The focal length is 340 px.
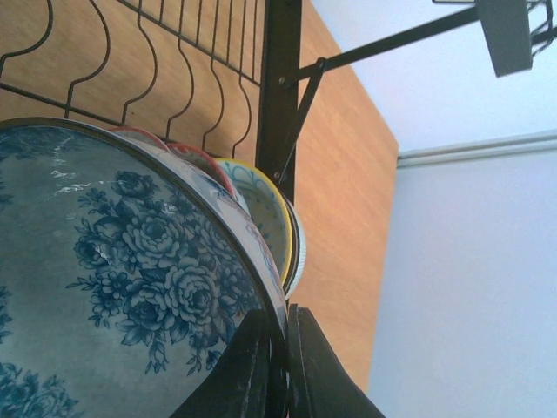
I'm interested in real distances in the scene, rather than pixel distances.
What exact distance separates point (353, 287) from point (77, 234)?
0.474 m

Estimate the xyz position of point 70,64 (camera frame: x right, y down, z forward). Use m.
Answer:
(-0.129, -0.089, 0.212)

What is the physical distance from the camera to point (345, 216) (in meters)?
0.527

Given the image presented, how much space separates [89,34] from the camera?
22.1 cm

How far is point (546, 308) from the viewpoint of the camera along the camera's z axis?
51.7cm

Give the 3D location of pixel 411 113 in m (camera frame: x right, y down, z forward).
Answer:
(0.254, -0.175, 0.641)

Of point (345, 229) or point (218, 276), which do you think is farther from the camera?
point (345, 229)

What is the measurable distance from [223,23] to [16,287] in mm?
285

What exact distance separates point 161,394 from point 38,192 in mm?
81

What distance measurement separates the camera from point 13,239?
113 mm

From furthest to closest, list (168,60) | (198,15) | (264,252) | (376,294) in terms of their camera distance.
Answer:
(376,294)
(198,15)
(168,60)
(264,252)

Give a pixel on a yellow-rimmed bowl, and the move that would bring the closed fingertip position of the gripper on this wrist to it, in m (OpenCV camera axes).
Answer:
(261,209), offset (-0.010, -0.032, 0.129)

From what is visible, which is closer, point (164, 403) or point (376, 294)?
point (164, 403)

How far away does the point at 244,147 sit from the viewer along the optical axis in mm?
333

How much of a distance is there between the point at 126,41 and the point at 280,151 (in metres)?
0.151

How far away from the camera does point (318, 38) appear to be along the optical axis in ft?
1.613

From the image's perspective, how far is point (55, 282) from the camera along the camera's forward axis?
121 mm

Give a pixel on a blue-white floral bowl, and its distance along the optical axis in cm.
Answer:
[114, 286], 12.7 cm

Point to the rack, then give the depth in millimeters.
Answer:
(280, 95), 335 millimeters

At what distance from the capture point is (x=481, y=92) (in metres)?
0.554
